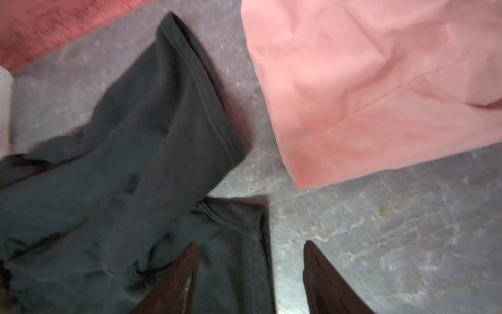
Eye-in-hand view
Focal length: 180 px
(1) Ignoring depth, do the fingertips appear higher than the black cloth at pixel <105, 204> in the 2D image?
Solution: no
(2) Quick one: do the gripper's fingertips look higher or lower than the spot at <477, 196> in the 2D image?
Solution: lower
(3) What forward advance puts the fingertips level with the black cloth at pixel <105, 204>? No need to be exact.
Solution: 12 centimeters
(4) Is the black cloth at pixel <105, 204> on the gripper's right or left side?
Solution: left
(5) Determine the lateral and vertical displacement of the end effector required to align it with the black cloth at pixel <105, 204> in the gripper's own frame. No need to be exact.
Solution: left 18 centimeters / down 7 centimeters
